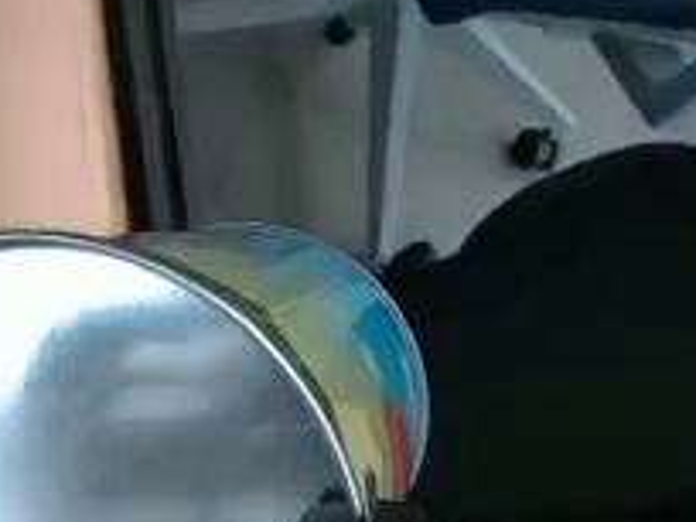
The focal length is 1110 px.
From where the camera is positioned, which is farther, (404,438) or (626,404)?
(626,404)

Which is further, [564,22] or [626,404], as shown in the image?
[564,22]

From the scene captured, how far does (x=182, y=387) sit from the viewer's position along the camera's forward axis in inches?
4.99

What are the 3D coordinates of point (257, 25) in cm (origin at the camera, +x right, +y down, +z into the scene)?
(-11.7, -29.1, 140.1)

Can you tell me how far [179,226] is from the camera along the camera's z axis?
37.8 centimetres

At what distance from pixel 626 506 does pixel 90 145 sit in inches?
16.23

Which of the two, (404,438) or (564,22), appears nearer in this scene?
(404,438)

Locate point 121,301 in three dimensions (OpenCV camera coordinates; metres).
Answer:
(-0.026, 0.005, 0.123)

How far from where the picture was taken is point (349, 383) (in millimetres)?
120

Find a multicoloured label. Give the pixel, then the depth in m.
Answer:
(356, 346), 0.130 m

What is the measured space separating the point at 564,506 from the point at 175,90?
36.6cm

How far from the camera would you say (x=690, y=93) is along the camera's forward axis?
1064 mm

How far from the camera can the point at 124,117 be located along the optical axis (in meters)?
0.385

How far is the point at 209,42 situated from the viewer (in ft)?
4.589

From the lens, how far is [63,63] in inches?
14.81

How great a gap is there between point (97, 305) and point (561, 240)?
582mm

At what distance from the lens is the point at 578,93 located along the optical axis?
1.653m

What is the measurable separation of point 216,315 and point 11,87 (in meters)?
0.265
